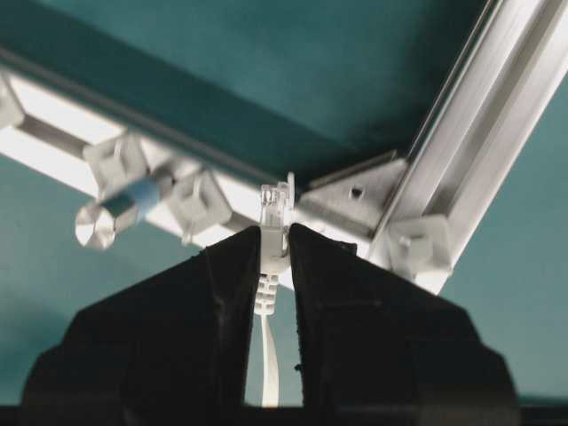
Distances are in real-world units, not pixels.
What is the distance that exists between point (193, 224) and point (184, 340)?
13.0cm

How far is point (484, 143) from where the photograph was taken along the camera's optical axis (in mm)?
189

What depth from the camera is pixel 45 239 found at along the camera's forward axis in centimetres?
25.8

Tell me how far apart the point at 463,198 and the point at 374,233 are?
0.03 meters

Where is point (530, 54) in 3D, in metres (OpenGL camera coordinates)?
(0.077, 0.051, -0.177)

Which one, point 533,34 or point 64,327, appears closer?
point 533,34

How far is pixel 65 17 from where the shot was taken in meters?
0.23

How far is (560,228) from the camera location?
22.2cm

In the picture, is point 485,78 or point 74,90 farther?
point 74,90

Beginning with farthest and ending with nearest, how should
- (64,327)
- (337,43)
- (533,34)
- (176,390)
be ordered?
(64,327) > (337,43) > (533,34) > (176,390)

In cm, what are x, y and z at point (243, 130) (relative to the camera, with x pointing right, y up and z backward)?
(-1.5, 3.6, -22.9)

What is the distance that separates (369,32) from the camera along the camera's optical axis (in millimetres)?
213

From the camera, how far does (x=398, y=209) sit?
0.20 m

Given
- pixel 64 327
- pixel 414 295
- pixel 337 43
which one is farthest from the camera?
pixel 64 327

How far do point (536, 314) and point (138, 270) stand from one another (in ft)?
0.55

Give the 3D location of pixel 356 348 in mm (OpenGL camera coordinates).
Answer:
(10, -17, -78)

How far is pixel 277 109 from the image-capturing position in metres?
0.23

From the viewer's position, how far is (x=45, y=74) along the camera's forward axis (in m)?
0.23

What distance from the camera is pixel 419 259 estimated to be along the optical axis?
0.20 meters

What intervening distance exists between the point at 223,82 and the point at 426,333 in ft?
0.54

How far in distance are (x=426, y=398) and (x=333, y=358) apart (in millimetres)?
13

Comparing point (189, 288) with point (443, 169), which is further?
point (443, 169)

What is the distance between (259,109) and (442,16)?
0.07m
